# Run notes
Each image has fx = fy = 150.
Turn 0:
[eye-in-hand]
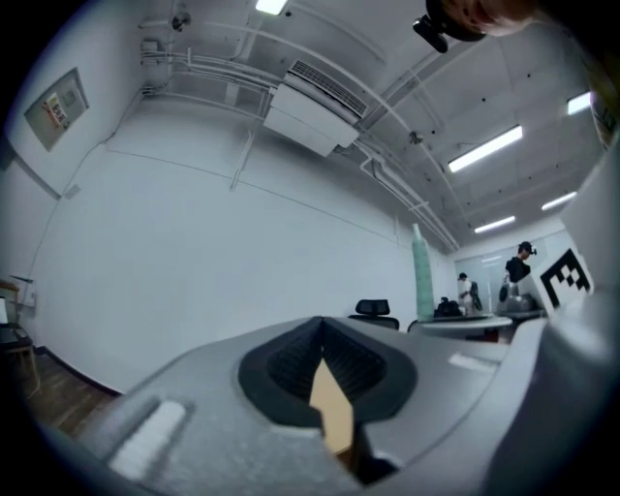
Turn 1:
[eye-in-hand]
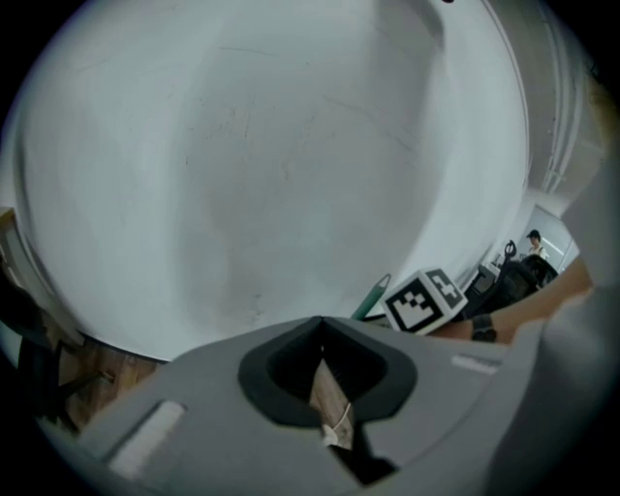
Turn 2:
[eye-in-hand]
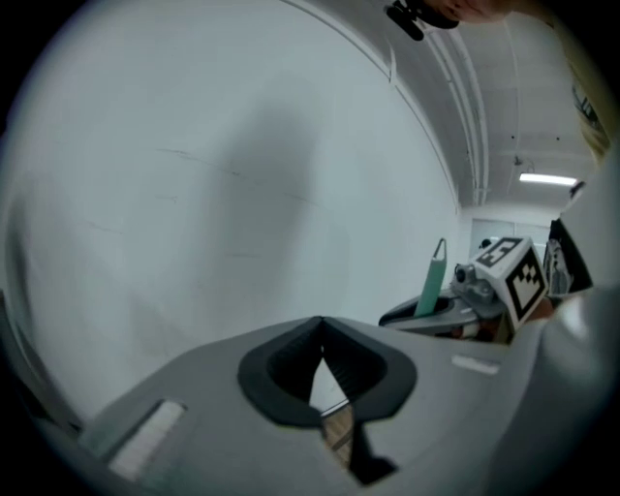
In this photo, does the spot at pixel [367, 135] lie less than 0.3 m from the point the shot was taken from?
nope
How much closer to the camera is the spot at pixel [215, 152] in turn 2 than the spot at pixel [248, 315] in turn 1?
0.11 m
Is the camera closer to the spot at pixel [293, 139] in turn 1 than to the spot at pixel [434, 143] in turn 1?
yep
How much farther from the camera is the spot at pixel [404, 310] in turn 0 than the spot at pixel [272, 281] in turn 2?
1.81 m
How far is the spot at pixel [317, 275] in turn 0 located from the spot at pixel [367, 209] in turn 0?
1.41 m
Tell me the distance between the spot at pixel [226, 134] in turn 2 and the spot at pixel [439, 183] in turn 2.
1.69 m
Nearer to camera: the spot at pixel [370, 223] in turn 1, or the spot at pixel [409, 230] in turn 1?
the spot at pixel [370, 223] in turn 1
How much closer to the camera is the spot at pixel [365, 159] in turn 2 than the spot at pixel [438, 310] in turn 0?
1.70 m
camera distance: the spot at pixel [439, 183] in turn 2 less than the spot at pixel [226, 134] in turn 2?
nope
